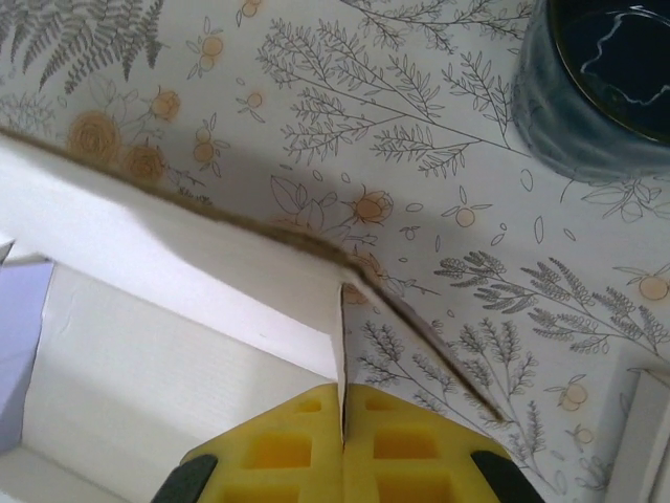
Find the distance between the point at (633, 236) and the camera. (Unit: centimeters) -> 18.7
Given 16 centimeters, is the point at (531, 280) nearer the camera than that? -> No
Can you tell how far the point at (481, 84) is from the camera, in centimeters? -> 20.2
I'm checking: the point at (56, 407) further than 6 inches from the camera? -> Yes
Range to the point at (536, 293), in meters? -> 0.197
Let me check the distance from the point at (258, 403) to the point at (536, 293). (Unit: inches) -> 6.3
